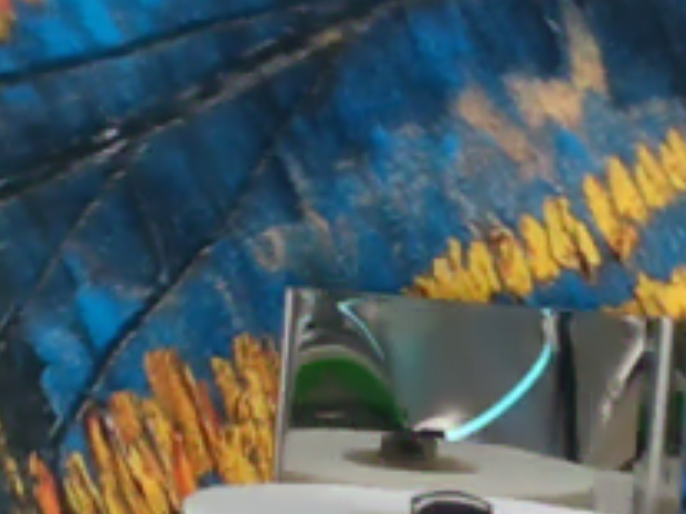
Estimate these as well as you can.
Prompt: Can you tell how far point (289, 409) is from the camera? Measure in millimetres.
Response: 375 millimetres

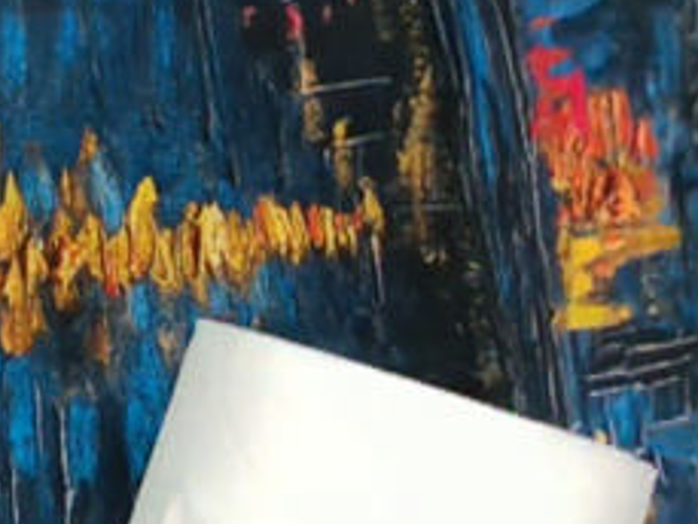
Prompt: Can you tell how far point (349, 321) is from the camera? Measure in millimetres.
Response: 393 millimetres

